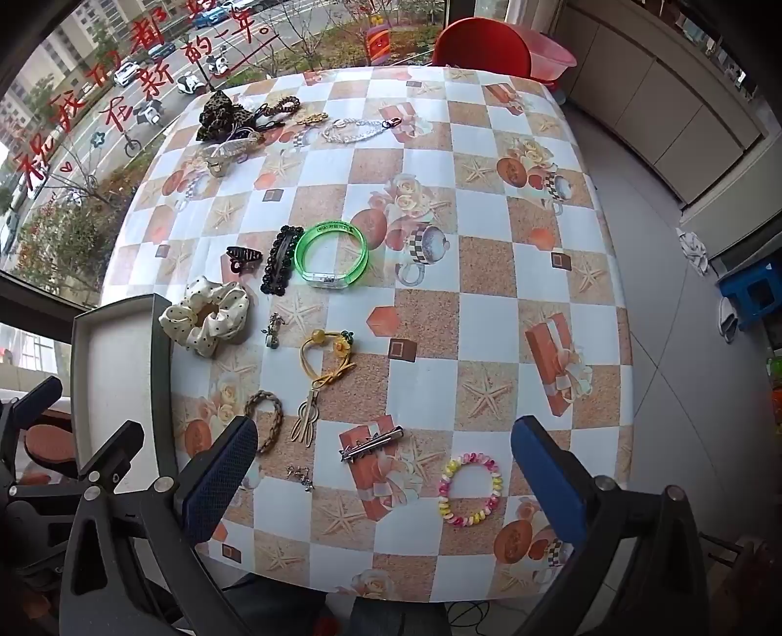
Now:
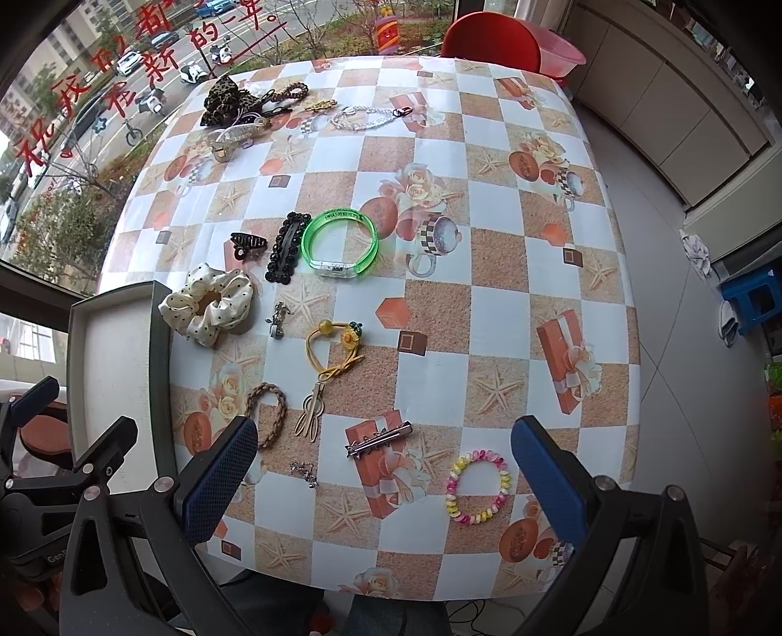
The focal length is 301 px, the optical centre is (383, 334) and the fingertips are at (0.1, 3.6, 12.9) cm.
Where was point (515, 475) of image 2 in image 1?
[507, 477]
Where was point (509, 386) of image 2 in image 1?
[499, 389]
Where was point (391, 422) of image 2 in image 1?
[383, 427]
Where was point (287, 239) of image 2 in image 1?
[280, 252]
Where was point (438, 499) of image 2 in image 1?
[431, 502]
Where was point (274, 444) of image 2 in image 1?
[271, 450]
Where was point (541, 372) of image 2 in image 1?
[530, 375]
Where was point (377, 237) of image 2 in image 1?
[367, 248]
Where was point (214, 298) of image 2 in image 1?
[212, 310]
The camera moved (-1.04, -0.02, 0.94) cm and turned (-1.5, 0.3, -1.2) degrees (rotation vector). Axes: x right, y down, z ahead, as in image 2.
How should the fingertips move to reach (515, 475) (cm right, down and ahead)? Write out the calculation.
Same point in image 1: (507, 477)
Lens distortion: too large to triangulate
Estimated depth ≈ 24.6 cm
Right of the camera ≈ 12.7 cm
Down from the camera ≈ 13.5 cm
From the fingertips = (right, down, depth) - fingertips = (12.7, 13.5, 24.6) - (0.1, 3.6, 12.9) = (12.6, 9.9, 11.7) cm
Between the fingers? no
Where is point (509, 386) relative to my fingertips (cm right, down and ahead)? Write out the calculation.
Same point in image 1: (499, 389)
Lens distortion: too large to triangulate
Estimated depth ≈ 26.3 cm
Right of the camera ≈ 11.9 cm
Down from the camera ≈ 4.9 cm
From the fingertips = (right, down, depth) - fingertips = (11.9, 4.9, 26.3) - (0.1, 3.6, 12.9) = (11.8, 1.3, 13.4) cm
Between the fingers? no
